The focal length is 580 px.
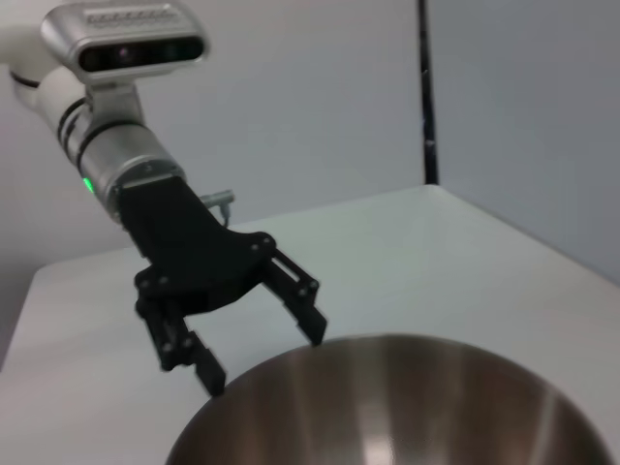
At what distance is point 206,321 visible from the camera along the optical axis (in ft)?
2.059

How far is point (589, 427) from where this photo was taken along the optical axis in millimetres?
299

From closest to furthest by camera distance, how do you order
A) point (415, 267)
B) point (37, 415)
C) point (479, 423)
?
point (479, 423), point (37, 415), point (415, 267)

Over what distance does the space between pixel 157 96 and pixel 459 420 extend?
1.999 feet

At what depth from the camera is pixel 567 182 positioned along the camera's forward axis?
646 millimetres

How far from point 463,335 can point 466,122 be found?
1.264ft

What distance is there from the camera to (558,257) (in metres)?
0.679

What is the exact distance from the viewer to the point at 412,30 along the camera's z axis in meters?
0.884

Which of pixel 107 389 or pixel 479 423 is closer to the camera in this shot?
pixel 479 423

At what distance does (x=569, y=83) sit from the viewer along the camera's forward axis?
605 millimetres

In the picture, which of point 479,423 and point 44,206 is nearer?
point 479,423

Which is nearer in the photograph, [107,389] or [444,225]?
[107,389]

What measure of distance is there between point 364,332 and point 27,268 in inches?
20.42

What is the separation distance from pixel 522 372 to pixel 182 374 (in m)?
0.317

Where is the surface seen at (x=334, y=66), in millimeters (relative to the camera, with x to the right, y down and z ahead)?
(26, -245, 860)

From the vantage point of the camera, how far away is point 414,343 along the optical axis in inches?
15.26

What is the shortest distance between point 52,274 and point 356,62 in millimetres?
520

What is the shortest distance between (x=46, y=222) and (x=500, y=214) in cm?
62.1

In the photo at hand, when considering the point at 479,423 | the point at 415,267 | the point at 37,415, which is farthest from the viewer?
the point at 415,267

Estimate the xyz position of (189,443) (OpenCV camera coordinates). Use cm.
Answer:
(-7.1, 11.6, 32.8)

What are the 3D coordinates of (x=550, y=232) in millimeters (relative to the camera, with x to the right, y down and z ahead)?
(276, -1, 698)

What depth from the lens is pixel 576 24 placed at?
57.3 centimetres

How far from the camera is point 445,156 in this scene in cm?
92.9
